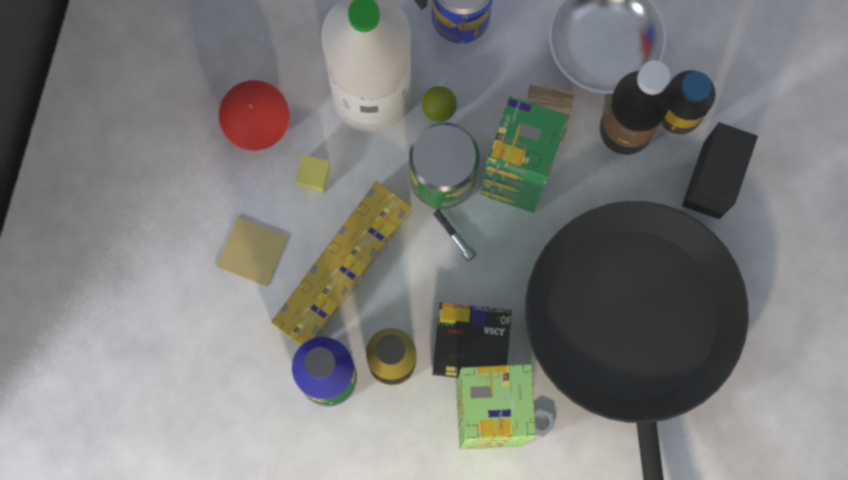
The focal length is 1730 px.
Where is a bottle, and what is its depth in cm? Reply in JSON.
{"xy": [368, 62], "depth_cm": 167.3}
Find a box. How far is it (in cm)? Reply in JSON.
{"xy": [495, 406], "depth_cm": 165.5}
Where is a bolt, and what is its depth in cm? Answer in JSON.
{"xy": [455, 237], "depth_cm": 189.0}
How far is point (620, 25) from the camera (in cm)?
193.9
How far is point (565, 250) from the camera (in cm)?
188.2
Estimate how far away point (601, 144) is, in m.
1.920
